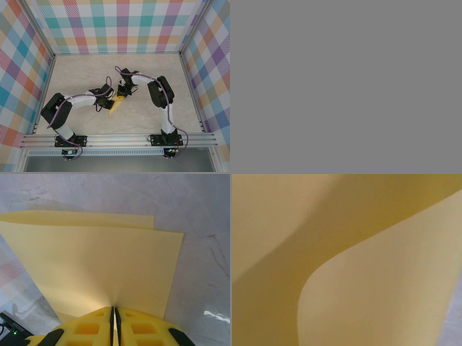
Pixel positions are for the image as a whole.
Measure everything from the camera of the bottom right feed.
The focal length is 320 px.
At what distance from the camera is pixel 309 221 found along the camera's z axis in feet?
0.31

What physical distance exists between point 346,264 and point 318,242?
1.1 centimetres

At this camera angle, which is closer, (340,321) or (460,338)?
(340,321)

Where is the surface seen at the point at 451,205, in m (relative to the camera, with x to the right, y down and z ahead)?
(0.034, -0.018, 0.111)

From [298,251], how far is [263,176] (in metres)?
0.02

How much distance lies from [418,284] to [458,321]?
0.95 inches

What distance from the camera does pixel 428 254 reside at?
109 millimetres

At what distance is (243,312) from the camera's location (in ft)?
0.30

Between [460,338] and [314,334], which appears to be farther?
[460,338]

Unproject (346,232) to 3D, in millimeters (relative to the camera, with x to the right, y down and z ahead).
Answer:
(0, -8, 99)

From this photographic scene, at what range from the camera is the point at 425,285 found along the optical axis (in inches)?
4.33

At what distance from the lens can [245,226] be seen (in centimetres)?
8.8

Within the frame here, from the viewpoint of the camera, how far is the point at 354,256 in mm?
101

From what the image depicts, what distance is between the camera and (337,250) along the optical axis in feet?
0.32

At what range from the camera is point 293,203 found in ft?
0.30
